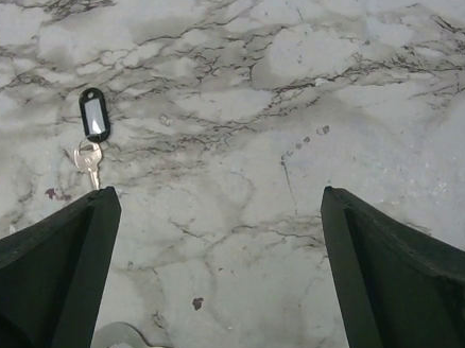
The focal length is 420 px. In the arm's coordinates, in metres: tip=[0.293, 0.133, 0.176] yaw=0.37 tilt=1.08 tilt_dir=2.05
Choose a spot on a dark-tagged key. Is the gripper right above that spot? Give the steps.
Dark-tagged key: at (92, 116)
Spot straight below the gripper: (275, 215)
Error right in the image ≈ -0.148 m
Error up in the image ≈ 0.084 m
Image right, in the arm's axes = (cos(yaw), sin(yaw)) = (cos(0.37), sin(0.37)) = (0.932, 0.362)
Image up, in the arm's axes = (-sin(yaw), cos(yaw)) = (-0.362, 0.932)
Move = error right · image right + error up · image up = -0.148 · (0.932, 0.362) + 0.084 · (-0.362, 0.932) = (-0.168, 0.025) m
Target = tip + move = (0.293, 0.133) + (-0.168, 0.025) = (0.125, 0.158) m
Length of the move = √((-0.168)² + 0.025²) = 0.170 m
Lined up (within 0.02 m)? 0.170 ≥ 0.02, so no
